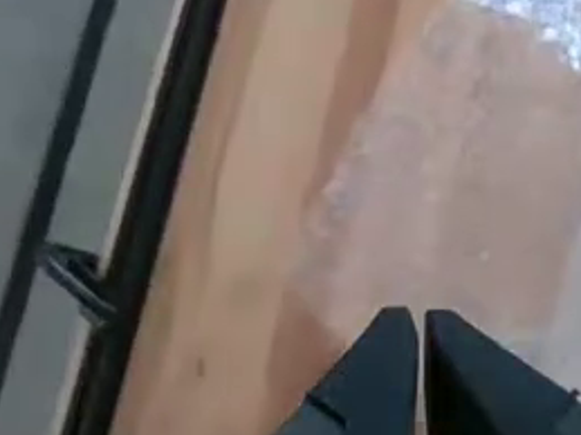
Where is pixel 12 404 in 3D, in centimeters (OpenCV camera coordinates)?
(-57.7, 39.2, 157.2)

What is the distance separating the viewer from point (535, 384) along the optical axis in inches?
3.03

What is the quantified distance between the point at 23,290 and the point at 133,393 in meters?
1.288

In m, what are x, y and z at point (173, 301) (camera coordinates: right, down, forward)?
(-0.070, 0.051, 0.453)

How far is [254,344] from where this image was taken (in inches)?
16.48

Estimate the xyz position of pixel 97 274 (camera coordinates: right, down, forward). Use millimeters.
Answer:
(-120, 36, 470)

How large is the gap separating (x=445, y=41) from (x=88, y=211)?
1.311 m

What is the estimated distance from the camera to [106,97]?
5.529 feet

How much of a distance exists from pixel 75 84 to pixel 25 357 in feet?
2.066

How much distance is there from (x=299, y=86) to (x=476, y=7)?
117 mm

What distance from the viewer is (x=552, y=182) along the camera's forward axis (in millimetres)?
363

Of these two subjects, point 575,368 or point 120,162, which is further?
point 120,162

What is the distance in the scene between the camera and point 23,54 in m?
1.862

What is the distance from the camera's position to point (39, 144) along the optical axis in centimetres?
174.3

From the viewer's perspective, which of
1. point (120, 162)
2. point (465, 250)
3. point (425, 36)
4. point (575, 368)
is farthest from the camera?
point (120, 162)

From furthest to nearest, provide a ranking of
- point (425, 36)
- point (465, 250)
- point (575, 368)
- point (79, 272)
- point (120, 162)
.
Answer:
1. point (120, 162)
2. point (79, 272)
3. point (425, 36)
4. point (465, 250)
5. point (575, 368)

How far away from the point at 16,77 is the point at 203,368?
160.4 centimetres

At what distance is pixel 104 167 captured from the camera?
64.13 inches

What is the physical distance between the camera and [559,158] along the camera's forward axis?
1.198 feet

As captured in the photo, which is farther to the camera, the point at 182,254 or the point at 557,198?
the point at 182,254

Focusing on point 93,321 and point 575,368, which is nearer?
point 575,368

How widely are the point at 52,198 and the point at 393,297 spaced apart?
1.416m

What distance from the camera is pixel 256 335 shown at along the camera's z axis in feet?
1.376
